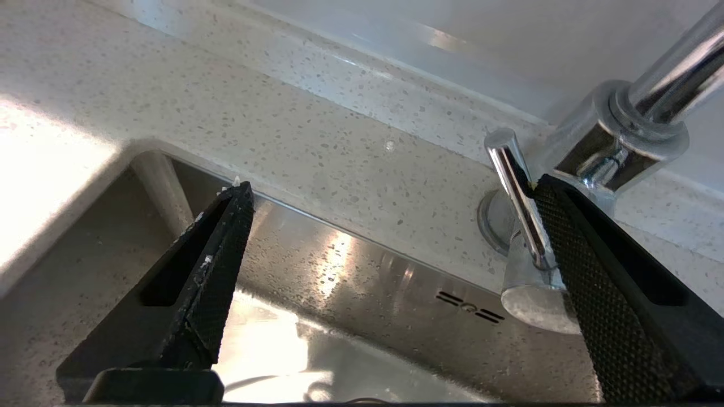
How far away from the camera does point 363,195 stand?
256mm

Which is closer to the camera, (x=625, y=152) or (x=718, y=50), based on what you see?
(x=718, y=50)

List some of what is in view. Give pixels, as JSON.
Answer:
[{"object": "thin lever", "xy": [517, 198]}]

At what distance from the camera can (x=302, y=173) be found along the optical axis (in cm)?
25.6

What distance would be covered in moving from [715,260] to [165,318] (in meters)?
0.37

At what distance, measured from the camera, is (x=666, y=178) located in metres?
0.24

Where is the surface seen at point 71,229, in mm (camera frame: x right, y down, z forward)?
(-174, 13, 220)

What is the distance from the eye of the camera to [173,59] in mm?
280

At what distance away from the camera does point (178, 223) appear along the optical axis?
12.41 inches

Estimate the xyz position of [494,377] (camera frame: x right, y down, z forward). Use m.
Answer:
(0.135, 0.170, 0.367)

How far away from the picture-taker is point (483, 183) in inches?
10.86

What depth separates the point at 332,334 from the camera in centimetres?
41.6

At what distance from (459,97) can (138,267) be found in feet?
0.92

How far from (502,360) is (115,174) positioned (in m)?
0.34

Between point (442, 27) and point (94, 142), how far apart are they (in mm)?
232

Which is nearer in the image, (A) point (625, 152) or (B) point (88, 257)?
(A) point (625, 152)

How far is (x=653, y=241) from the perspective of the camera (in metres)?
0.28
